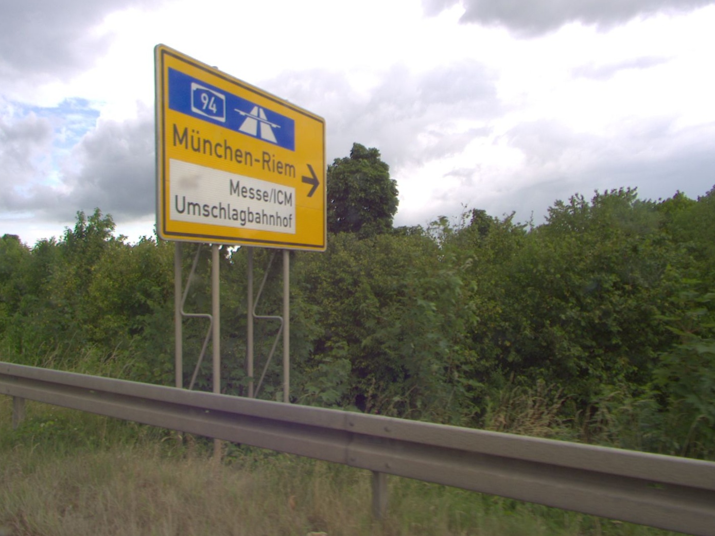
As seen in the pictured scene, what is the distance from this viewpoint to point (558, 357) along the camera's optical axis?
1203 cm

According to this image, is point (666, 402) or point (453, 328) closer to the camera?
point (453, 328)

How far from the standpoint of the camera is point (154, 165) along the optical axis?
13.1 feet

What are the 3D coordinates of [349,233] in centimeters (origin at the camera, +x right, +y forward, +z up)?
(-35, 2023, 130)

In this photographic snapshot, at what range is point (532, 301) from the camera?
40.5ft

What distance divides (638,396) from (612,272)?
9.05 feet

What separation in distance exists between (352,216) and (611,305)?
10815 millimetres

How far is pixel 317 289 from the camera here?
17624mm

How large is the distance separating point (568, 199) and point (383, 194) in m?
30.1

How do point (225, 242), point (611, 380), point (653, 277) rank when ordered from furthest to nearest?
point (653, 277)
point (611, 380)
point (225, 242)

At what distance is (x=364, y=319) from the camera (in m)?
13.4

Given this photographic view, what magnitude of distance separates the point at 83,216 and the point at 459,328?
21.8 metres

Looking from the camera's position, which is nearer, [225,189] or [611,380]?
[225,189]

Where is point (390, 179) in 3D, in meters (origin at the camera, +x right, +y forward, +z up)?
(1.22, 19.83, 3.28)

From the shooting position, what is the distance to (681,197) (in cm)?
4993

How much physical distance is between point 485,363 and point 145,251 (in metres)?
12.6

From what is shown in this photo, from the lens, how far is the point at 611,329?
11.3 m

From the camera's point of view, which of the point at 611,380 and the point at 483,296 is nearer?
the point at 611,380

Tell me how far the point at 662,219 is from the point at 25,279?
4804 cm

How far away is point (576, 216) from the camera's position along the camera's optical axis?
44.1 m

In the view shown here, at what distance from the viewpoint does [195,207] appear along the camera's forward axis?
166 inches

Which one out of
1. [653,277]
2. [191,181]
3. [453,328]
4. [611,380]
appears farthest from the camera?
[653,277]

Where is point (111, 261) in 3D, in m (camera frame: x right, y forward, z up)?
(-9.98, 19.68, 0.26)
